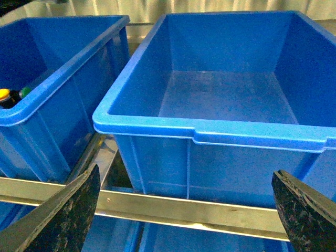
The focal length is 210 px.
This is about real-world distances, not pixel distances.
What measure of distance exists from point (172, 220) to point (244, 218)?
110 mm

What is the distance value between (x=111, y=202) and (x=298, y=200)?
307 millimetres

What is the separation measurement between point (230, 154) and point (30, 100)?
0.263m

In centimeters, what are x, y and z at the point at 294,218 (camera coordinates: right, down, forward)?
(5.1, 3.7, 8.4)

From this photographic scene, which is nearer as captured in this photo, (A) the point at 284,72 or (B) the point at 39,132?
(B) the point at 39,132

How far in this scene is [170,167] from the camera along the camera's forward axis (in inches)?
10.85

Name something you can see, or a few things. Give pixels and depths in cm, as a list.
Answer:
- box (210,131): 20.0 cm

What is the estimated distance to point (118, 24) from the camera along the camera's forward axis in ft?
1.801

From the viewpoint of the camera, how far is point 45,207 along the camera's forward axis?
71 mm

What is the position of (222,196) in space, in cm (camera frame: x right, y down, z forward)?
(8.1, 10.2, 30.9)

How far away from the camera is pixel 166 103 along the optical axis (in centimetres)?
54.9

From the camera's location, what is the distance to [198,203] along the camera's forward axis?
11.73 inches

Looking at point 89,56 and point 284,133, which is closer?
point 284,133

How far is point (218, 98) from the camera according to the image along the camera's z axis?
1.816 feet

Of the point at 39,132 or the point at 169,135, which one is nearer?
the point at 169,135

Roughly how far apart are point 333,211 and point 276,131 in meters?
0.135

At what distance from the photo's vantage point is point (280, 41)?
58.1cm

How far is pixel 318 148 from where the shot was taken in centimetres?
18.8
